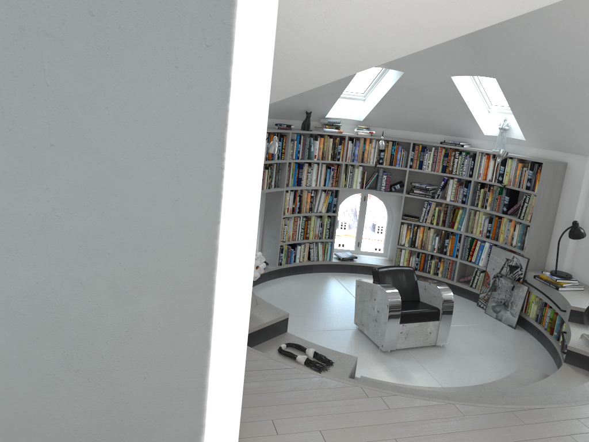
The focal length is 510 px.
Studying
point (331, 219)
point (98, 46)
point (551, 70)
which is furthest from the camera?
point (331, 219)

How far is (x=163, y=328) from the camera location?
2153mm

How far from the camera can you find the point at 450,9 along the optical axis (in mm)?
2820

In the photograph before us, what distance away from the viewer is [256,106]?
6.72ft

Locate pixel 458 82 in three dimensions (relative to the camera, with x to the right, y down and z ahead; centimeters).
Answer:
(202, -151, 626)

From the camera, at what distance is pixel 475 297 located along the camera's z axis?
6.99 metres

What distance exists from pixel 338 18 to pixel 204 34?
3.93ft

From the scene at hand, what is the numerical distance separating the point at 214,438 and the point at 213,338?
0.50m

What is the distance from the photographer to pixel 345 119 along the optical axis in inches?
289

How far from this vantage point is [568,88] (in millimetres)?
4899

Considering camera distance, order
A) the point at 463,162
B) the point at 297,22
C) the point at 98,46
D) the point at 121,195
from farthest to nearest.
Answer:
the point at 463,162 > the point at 297,22 > the point at 121,195 > the point at 98,46

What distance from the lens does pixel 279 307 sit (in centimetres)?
616

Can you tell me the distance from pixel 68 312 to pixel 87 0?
118cm

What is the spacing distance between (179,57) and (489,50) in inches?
168

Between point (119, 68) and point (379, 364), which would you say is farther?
point (379, 364)

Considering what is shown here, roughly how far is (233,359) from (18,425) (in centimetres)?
90

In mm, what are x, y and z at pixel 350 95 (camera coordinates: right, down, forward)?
(785, -1554, 7215)

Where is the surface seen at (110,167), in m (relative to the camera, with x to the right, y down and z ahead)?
(-0.70, -0.15, 1.94)

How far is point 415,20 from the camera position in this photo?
115 inches

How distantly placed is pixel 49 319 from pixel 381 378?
3497mm

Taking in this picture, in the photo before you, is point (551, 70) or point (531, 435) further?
point (551, 70)

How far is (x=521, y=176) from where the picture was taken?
6.39m

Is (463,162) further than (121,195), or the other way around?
(463,162)
